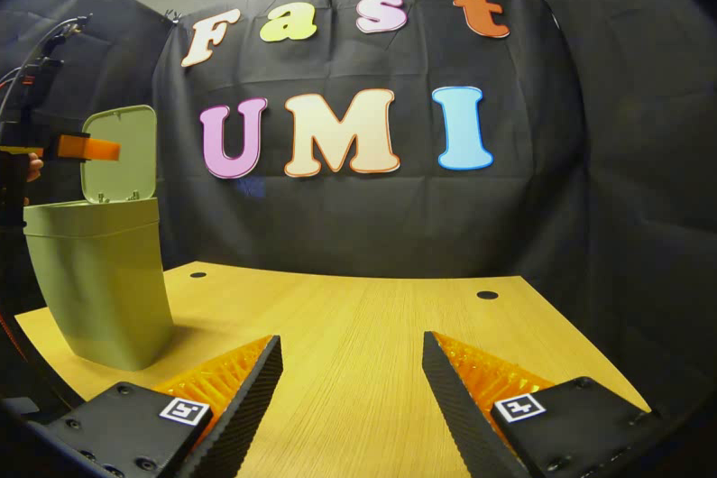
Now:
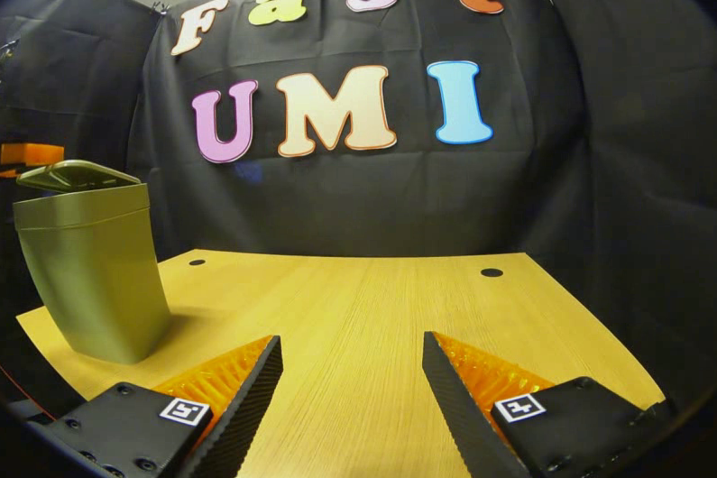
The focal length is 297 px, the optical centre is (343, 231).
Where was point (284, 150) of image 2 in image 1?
[290, 169]
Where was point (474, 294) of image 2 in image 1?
[470, 315]
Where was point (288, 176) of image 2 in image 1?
[292, 194]
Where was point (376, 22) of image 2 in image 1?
[385, 45]
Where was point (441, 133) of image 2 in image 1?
[443, 159]
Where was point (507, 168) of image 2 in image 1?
[505, 194]
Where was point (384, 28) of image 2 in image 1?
[392, 51]
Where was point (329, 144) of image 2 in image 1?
[334, 166]
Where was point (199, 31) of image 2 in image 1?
[210, 43]
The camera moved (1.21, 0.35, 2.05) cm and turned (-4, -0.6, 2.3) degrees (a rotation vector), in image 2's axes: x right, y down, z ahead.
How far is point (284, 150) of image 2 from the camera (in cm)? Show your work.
Same point in image 1: (290, 169)
Lens distortion: too large to triangulate
Depth ≈ 86.0 cm
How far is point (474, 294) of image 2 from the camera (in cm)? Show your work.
Same point in image 1: (470, 315)
Lens distortion: too large to triangulate
Depth ≈ 48.9 cm
